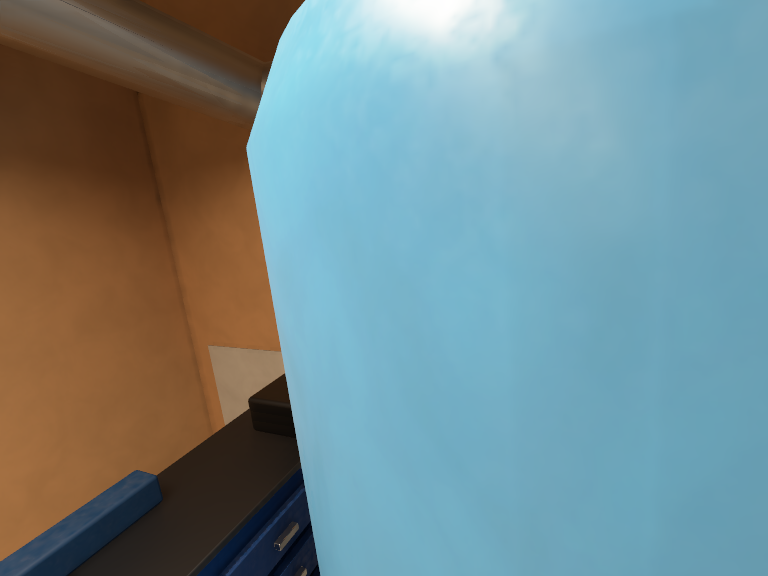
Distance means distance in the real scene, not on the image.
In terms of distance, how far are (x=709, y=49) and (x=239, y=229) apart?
3.462 metres

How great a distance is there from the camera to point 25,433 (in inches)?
112.76

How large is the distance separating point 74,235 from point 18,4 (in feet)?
5.511

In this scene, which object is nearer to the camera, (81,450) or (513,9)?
(513,9)

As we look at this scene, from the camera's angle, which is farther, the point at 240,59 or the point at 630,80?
the point at 240,59

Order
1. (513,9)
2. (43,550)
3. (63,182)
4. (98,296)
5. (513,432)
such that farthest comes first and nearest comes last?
(98,296)
(63,182)
(43,550)
(513,432)
(513,9)

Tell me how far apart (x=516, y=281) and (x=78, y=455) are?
3807 mm

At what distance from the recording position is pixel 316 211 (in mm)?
561

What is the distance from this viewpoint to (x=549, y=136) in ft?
1.111

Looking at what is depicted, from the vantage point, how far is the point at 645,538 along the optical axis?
1.234 feet

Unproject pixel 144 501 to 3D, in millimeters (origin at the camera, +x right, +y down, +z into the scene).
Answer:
(-1176, 1048, 2160)

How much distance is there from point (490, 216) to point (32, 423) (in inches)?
142.24

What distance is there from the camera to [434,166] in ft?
1.336

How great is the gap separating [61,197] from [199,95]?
1426mm

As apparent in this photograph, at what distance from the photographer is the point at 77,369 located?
10.330 feet

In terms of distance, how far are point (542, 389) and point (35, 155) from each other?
363.3 centimetres

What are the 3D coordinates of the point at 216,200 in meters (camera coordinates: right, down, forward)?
(-1.324, -0.692, 3.476)

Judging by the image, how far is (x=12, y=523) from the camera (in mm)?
2804

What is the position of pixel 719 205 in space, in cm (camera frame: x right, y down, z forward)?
(22.4, -5.5, 29.3)

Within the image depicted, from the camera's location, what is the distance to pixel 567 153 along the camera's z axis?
0.334 meters

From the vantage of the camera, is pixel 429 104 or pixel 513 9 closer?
pixel 513 9

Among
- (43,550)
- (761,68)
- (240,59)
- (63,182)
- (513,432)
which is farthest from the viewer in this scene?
(63,182)

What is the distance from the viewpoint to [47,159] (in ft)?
9.737
